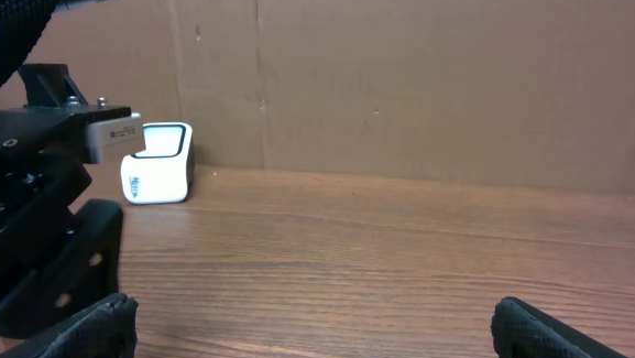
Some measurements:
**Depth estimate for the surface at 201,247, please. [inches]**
Somewhere near 16.9in.

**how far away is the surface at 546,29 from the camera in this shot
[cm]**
Somewhere near 50.5cm.

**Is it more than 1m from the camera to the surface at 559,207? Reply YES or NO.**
NO

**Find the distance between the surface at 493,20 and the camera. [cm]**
The camera is 51.0cm from the surface at 493,20.

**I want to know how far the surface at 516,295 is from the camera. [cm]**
I'd estimate 36.1cm.

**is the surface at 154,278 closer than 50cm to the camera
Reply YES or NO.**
YES

